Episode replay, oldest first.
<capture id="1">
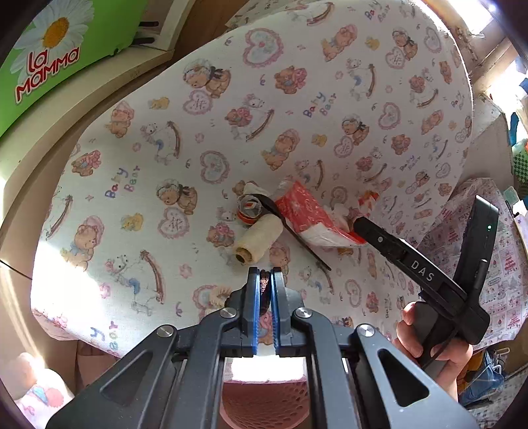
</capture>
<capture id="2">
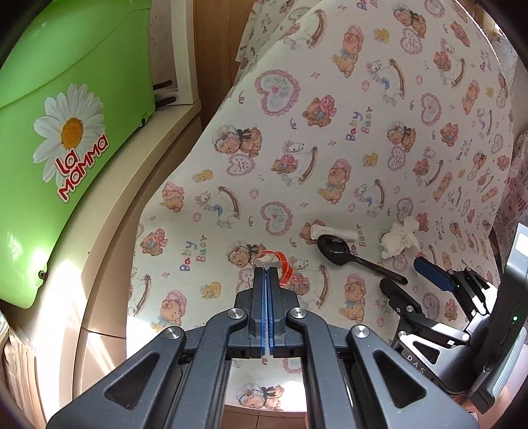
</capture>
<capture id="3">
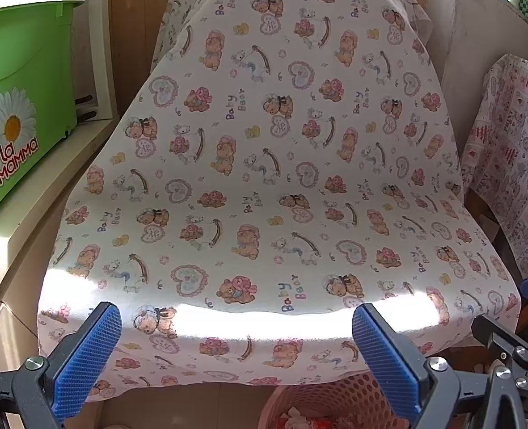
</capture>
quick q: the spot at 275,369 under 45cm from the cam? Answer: Yes
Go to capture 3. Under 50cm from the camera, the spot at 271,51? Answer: Yes
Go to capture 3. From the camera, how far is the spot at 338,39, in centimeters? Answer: Approx. 28.4cm
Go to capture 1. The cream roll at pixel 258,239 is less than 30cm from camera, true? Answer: Yes
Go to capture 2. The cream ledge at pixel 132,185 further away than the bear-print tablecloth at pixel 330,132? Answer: Yes
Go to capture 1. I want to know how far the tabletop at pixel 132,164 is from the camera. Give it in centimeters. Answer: Approx. 15.3cm
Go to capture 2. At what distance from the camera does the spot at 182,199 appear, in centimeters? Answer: Approx. 19.9cm
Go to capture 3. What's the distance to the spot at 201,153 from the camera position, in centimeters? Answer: Approx. 32.9cm
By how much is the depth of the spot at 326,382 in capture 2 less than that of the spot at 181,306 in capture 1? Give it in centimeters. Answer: 8.2cm
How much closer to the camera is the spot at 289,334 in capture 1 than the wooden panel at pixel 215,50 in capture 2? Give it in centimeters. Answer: 28.3cm
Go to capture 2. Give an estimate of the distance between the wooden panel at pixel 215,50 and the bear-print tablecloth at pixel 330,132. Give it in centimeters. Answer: Approx. 41.7cm
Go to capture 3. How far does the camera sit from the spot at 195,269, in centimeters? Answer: Approx. 24.3cm
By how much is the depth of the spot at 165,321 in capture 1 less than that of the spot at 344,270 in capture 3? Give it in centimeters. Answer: 14.8cm
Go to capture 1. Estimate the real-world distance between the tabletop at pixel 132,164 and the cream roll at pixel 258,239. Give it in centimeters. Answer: Approx. 13.3cm
